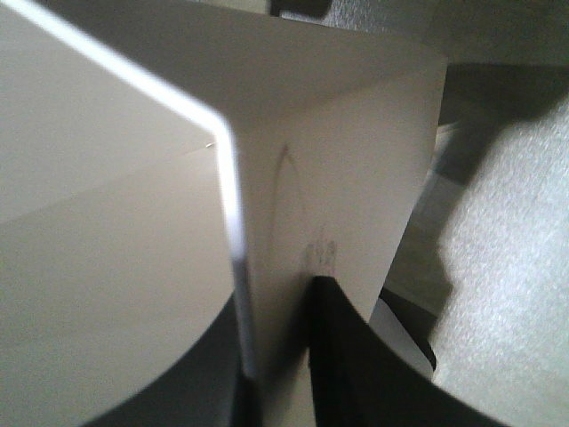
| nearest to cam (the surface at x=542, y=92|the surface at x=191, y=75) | the surface at x=191, y=75 |
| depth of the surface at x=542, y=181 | 24.5 in |
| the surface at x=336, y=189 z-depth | 4.9 in |
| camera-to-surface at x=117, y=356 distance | 10.1 in |
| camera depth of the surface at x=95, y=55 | 3.1 in |
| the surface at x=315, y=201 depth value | 4.4 in |
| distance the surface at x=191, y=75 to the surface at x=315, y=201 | 1.7 in |
